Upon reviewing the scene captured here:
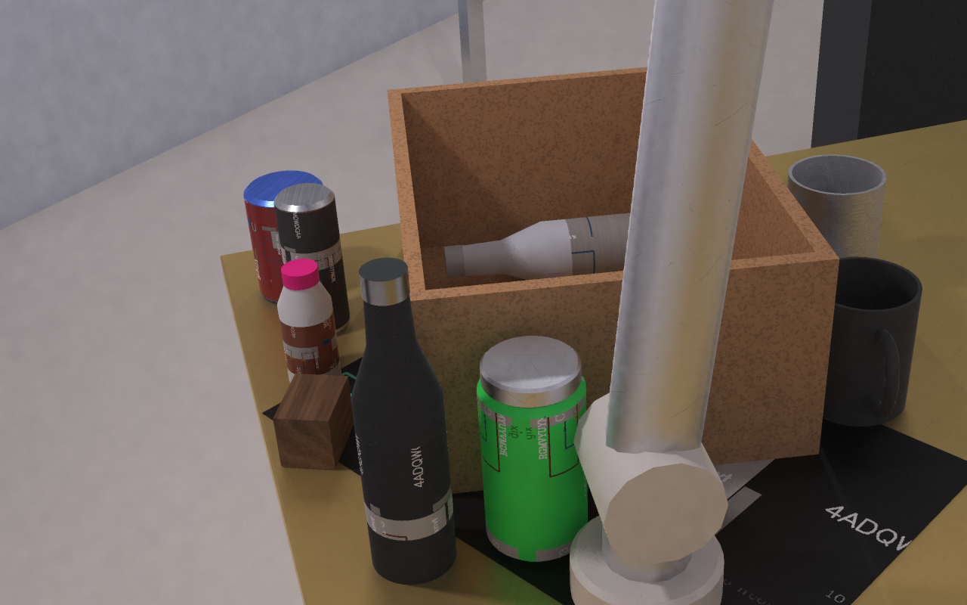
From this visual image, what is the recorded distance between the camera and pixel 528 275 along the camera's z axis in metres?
1.162

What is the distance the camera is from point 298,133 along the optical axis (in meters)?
3.829

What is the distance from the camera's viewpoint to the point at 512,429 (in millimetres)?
799

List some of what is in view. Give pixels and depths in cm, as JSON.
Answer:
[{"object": "block", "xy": [313, 421], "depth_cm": 94.2}, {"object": "bottle", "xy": [401, 436], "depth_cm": 78.6}]

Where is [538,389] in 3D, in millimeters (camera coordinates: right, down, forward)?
(35, 55, 786)

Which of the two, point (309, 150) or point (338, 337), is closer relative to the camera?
point (338, 337)

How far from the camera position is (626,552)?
2.480ft

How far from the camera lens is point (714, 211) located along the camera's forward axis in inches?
26.00

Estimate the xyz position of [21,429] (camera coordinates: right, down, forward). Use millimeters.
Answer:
(-952, 261, 2558)

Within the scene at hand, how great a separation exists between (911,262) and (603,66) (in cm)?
308.7

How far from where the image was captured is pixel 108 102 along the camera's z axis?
3.542m

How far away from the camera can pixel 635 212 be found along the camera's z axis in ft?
2.238

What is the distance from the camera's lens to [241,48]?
3.904 meters

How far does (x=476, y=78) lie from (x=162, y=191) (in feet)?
3.153

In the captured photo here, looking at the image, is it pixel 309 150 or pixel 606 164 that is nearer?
pixel 606 164

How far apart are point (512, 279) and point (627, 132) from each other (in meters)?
0.185

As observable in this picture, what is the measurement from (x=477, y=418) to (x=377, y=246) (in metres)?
0.420

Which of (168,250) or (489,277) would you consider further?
(168,250)
